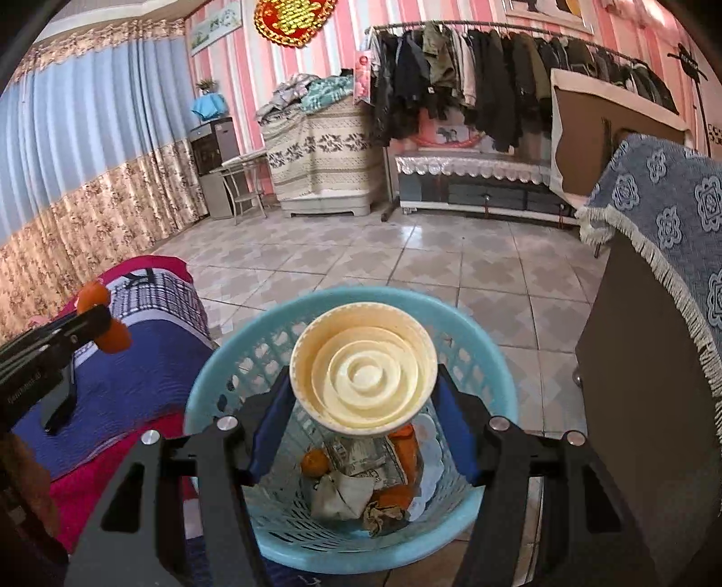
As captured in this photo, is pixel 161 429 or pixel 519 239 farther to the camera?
pixel 519 239

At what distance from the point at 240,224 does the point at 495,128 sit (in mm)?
2074

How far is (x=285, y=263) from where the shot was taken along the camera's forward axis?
1461 millimetres

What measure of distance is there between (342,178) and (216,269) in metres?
1.003

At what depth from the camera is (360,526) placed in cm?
23.8

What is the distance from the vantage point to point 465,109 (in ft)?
4.900

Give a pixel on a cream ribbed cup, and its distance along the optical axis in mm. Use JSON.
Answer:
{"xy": [363, 373], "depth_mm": 115}

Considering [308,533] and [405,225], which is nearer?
[308,533]

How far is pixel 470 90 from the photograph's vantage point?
1.102m

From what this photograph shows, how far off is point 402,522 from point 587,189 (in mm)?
1657

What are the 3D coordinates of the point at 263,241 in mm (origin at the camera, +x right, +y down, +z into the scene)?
(-662, -369, 1770)

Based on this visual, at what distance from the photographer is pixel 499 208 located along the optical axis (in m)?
1.565

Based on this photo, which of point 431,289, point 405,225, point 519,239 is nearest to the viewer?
point 431,289

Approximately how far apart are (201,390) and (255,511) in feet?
0.351

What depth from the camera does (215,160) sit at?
217.7 centimetres

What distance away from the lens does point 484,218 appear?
5.451 feet

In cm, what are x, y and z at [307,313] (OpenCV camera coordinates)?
(-5.5, 1.7, 27.8)

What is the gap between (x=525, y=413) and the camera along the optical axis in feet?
1.976
